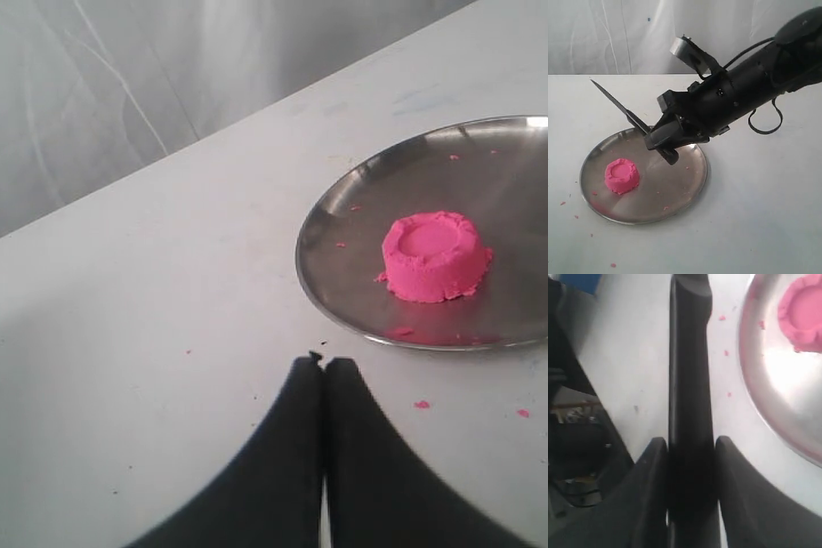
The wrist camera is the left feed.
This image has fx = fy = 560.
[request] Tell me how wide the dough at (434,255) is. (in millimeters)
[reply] About 67 mm, judging by the image.
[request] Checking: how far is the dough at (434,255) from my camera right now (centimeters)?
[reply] Depth: 34.9 cm.
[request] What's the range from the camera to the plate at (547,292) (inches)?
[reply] 13.0 in from the camera.
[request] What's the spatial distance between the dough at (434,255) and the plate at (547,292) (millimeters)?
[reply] About 68 mm apart.
